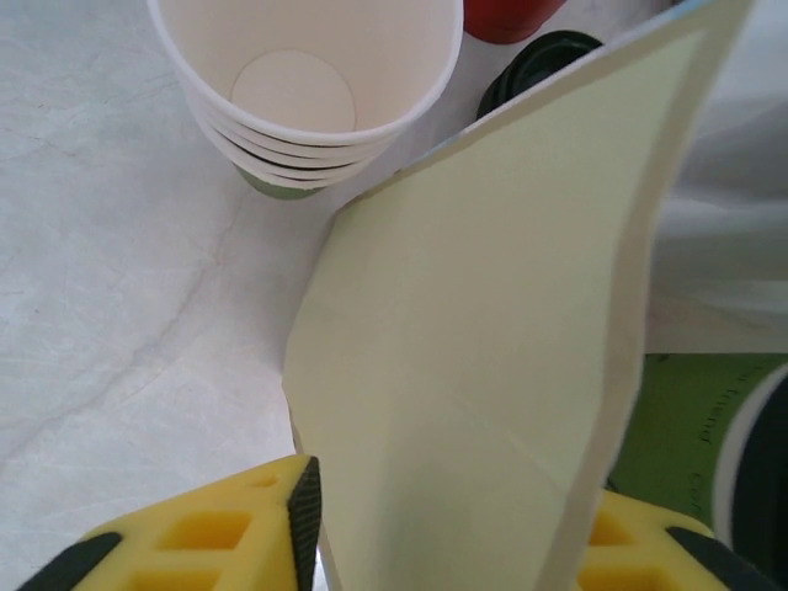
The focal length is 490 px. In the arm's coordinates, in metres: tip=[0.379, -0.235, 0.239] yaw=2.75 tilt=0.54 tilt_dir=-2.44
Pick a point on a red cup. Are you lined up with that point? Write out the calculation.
Red cup: at (494, 21)
Going straight down, the gripper lands at: (295, 360)
Error right in the picture ≈ 0.126 m
Error up in the picture ≈ 0.217 m
Picture right, in the arm's axes = (cos(yaw), sin(yaw)) = (cos(2.75), sin(2.75)) = (-0.924, 0.382)
Picture up, in the arm's axes = (-sin(yaw), cos(yaw)) = (-0.382, -0.924)
Move = error right × picture right + error up × picture up = 0.126 × (-0.924, 0.382) + 0.217 × (-0.382, -0.924) = (-0.199, -0.152) m
New position = tip + move = (0.379, -0.235) + (-0.199, -0.152) = (0.180, -0.387) m
Distance to move = √((-0.199)² + (-0.152)²) = 0.250 m
Lined up (within 0.02 m)? 0.250 ≥ 0.02, so no
